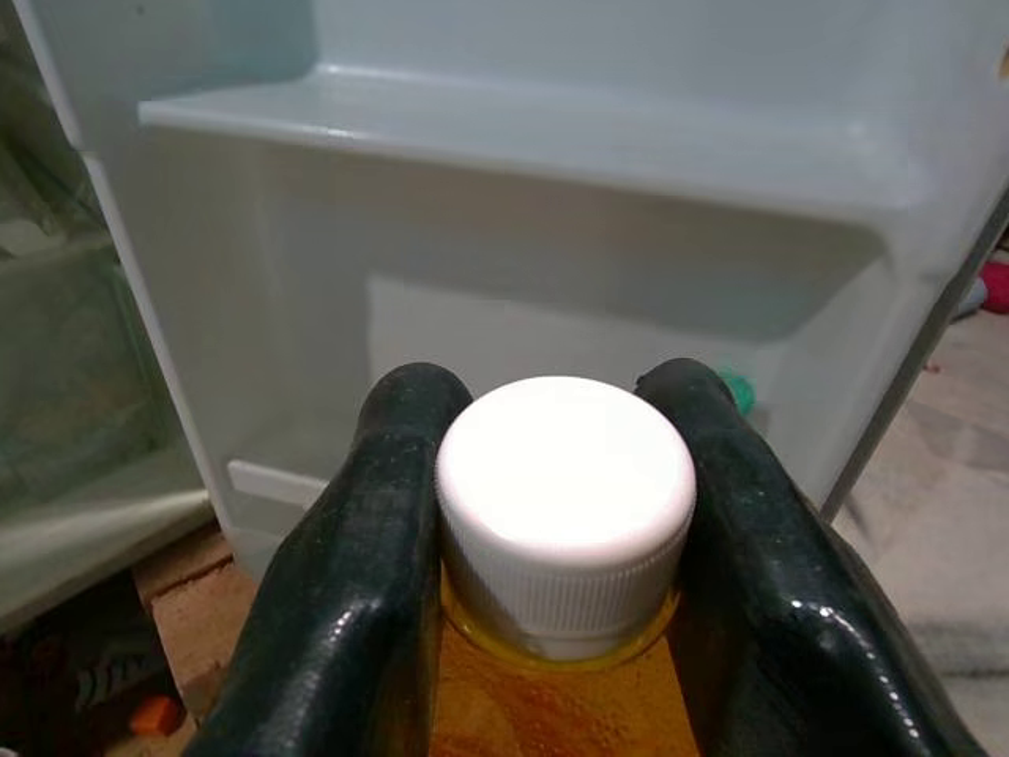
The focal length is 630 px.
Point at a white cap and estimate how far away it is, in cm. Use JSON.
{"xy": [565, 488], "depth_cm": 6.5}
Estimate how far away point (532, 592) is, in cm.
6.4
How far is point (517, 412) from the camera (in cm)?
7.5
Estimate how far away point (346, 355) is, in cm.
38.8
